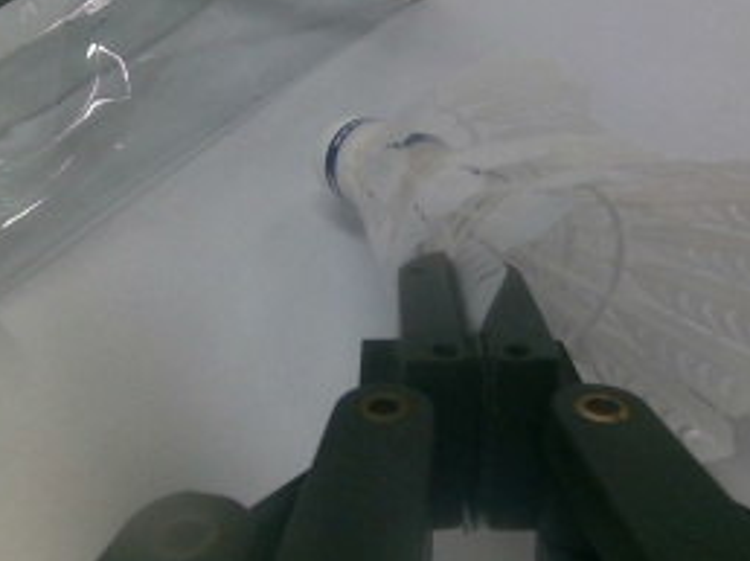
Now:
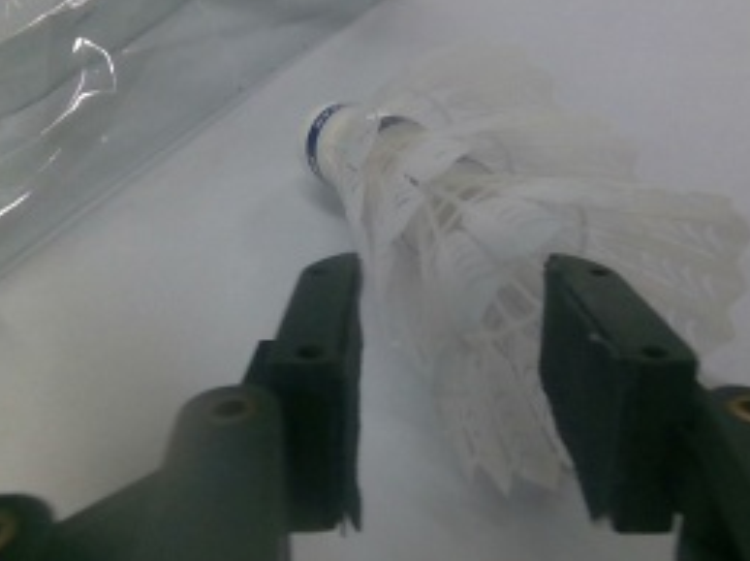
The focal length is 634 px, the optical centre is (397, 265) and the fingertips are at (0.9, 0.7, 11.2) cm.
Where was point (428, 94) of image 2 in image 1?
[454, 109]
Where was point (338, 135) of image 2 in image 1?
[359, 153]
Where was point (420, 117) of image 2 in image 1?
[444, 134]
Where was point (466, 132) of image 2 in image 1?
[493, 148]
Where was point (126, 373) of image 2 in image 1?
[137, 391]
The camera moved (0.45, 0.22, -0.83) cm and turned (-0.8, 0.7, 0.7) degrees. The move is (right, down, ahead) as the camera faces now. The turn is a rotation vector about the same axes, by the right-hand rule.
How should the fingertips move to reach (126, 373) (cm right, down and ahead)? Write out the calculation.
Same point in image 1: (137, 391)
Lens distortion: small
Corrected for the turn = (137, 391) rotated by (0.8, -0.7, -0.7) degrees = (130, 386)
Parallax in y = 386 − 373 = 13 px
Pixels from centre = 386 − 265 = 121 px
Depth = (focal length × move down − pixels from centre × move ahead) ÷ parallax = (634 × 0.22 − 121 × (-0.83)) ÷ 13 = (139.48 − (-100.43)) ÷ 13 = 239.91 ÷ 13 = 18.5 cm
Right of the camera = (x − centre x) × depth ÷ focal length = (126 − 397) × 18.5 ÷ 634 = -7.9 cm
Down from the camera = (y − centre y) × depth ÷ focal length = (373 − 265) × 18.5 ÷ 634 = 3.2 cm
From the fingertips = (right, down, depth) − fingertips = (-7.9, 3.2, 18.5) − (0.9, 0.7, 11.2) = (-8.8, 2.5, 7.3) cm
Is that point where the fingertips would close? no
